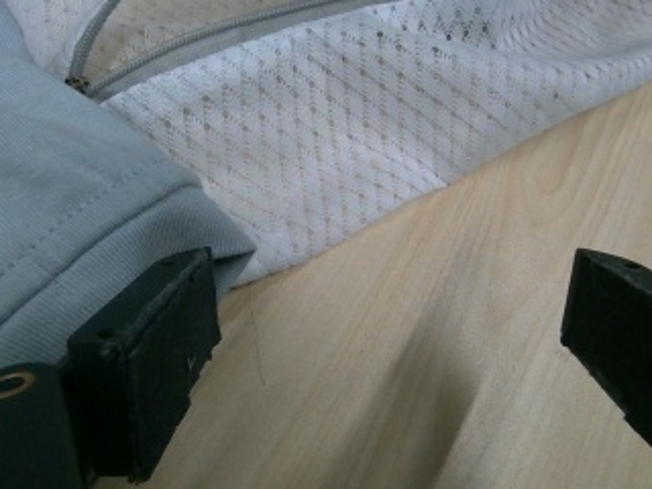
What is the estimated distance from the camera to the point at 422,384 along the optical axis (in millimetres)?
118

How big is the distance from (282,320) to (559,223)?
0.318 feet

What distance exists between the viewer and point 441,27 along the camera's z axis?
0.15 meters

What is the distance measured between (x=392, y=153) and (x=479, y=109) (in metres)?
0.03

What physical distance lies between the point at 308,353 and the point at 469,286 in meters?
0.05

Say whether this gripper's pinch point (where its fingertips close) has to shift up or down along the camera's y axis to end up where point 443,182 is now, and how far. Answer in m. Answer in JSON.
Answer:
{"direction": "up", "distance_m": 0.028}

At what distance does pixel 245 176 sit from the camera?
0.441ft

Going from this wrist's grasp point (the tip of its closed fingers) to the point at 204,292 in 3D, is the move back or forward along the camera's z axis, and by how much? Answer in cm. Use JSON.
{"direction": "back", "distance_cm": 2.8}

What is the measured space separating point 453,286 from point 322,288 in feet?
0.13

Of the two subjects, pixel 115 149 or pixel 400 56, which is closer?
pixel 115 149

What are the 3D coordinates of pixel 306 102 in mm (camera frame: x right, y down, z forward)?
(-6, -44, 138)

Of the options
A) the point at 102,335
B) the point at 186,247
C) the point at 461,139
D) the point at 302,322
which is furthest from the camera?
the point at 461,139

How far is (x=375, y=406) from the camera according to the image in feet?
0.38

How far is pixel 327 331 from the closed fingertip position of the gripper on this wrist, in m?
0.02

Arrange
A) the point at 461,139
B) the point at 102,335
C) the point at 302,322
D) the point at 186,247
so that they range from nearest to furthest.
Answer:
the point at 102,335 → the point at 186,247 → the point at 302,322 → the point at 461,139

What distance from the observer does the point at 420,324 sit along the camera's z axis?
0.12 m

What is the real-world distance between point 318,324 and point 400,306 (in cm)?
2.4

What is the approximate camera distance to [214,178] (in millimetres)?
132

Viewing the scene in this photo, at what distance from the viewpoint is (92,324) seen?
6.4 centimetres

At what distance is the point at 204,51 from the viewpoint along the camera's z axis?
133 millimetres

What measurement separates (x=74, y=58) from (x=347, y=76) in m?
0.07

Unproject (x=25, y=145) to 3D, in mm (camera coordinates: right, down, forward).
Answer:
(-55, -18, 85)

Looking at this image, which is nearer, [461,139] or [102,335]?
[102,335]

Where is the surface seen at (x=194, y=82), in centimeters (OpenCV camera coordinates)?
(-3.7, -4.6, 12.8)

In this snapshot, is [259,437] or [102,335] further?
[259,437]

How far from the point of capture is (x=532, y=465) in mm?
112

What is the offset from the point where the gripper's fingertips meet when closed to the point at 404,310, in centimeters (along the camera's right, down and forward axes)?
(0.6, 1.1, 1.3)
